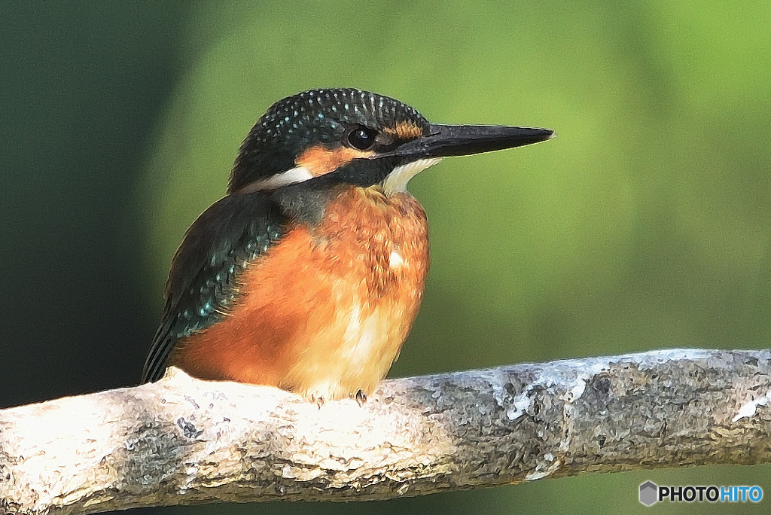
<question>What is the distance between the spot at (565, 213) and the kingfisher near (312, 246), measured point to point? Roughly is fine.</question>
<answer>About 0.10 m.</answer>
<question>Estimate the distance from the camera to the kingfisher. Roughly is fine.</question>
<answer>0.29 m from the camera.</answer>
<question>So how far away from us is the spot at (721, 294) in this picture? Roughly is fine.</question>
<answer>0.37 m from the camera.</answer>
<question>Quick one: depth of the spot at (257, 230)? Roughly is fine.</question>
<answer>It's about 0.30 m away.</answer>
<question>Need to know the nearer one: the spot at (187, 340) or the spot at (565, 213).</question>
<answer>Looks like the spot at (187, 340).</answer>
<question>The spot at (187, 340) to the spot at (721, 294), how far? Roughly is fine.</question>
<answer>Estimated: 0.16 m.</answer>
